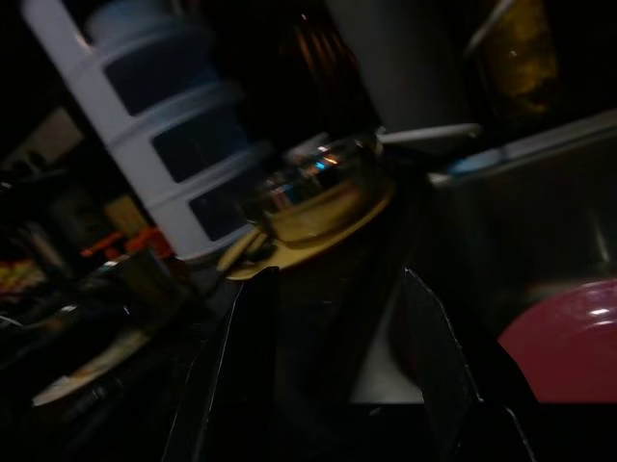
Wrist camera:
So how far away from us is the point at (395,39) in this picture? Answer in a sentence.
It's 456 mm away.

So how far away from us is the point at (225,248) in this picture? Answer in a sentence.
That's 577 mm.

Report the depth value at the point at (248,252). Answer in a sentence.
It's about 441 mm away.

In this picture, how far from the camera is the point at (536,75)? Answer in a sentence.
It's 484 mm away.

need distance the point at (225,248) to the point at (536,75)
Tell me briefly.
Roughly 471 mm.

What's the depth to the point at (471,37)? Tell me briefly.
Close to 491 mm.

Range to the point at (383,107)? Answer in a sentence.
I'd say 507 mm.

how far away is the point at (383,107) from the point at (395,39)
Tell me briefly.
roughly 82 mm

